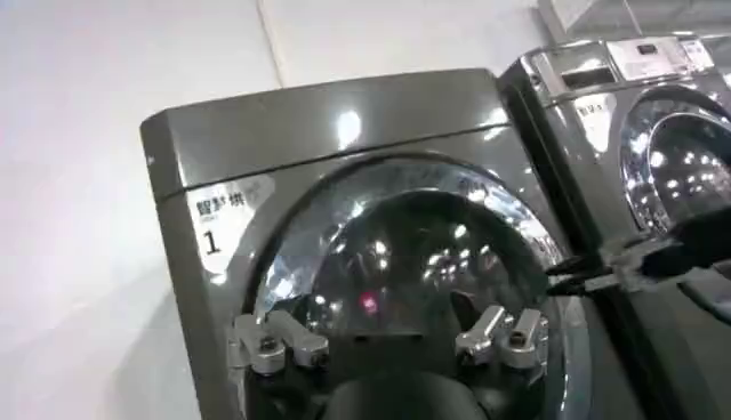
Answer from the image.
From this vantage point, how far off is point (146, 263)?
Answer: ~110.6 cm
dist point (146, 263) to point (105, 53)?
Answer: ~77.4 cm
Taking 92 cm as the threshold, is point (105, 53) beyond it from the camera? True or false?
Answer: true
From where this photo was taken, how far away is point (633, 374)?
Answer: ~69.3 cm
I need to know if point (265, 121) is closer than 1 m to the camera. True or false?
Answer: true
